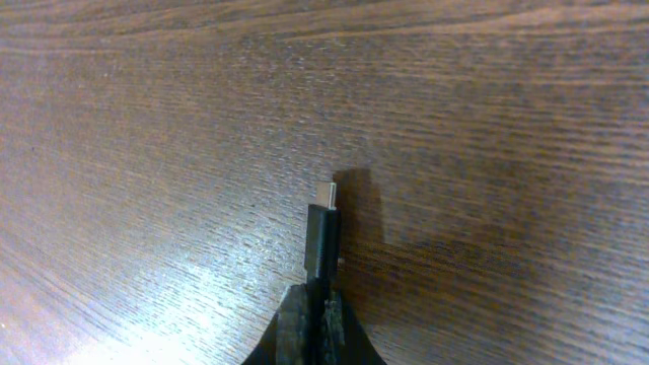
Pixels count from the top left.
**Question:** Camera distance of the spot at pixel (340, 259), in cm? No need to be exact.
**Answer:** Looks like 10 cm.

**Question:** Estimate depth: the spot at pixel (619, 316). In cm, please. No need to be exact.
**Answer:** 7 cm.

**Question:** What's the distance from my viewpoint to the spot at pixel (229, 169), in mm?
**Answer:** Looks like 120 mm.

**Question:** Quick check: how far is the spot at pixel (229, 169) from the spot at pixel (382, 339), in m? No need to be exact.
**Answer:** I'd say 0.08 m.

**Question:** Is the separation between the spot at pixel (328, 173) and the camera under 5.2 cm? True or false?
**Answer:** False.

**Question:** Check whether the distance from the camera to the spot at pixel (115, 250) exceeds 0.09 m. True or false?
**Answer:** True.

